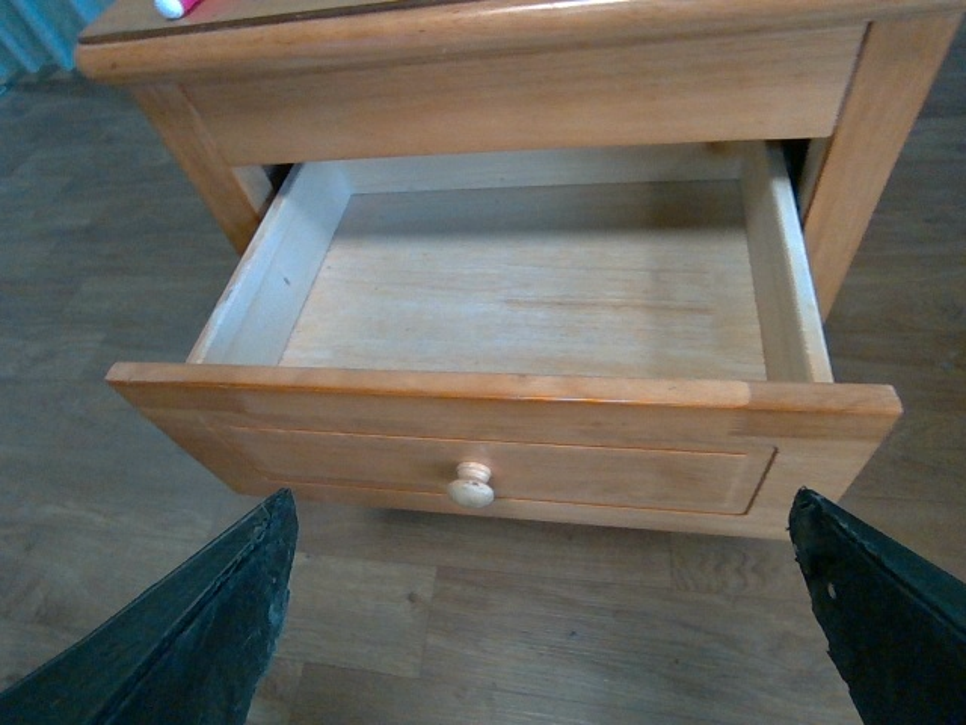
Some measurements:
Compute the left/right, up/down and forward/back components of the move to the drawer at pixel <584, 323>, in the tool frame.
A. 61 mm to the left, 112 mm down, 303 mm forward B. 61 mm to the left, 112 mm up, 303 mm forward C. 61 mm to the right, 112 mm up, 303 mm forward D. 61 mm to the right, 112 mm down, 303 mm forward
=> D
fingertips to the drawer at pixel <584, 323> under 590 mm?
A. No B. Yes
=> B
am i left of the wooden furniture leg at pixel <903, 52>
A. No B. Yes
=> B
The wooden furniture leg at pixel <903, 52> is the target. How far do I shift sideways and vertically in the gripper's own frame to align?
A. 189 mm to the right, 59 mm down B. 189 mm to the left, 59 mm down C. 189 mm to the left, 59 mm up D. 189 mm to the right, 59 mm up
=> D
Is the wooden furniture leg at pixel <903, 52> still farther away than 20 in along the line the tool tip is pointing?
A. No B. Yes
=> A
